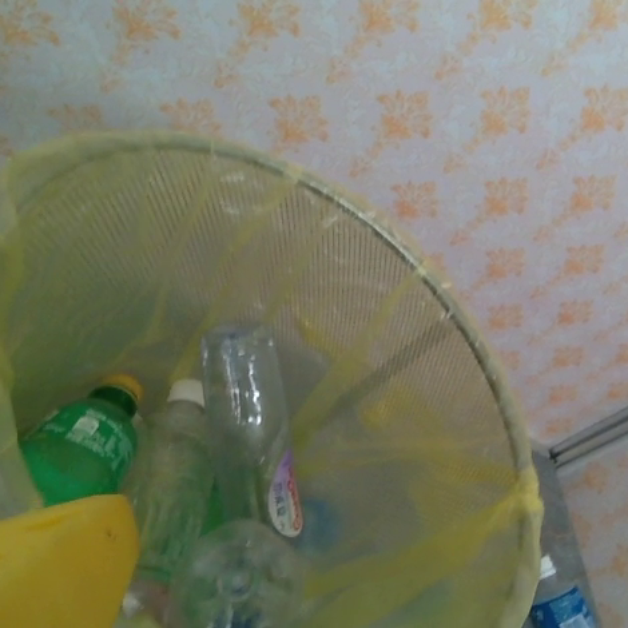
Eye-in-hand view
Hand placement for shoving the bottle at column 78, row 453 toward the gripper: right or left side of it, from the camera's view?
Left

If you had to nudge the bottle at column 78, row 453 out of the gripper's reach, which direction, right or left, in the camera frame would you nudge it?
Left

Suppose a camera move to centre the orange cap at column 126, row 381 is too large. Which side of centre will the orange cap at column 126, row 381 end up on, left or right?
Right

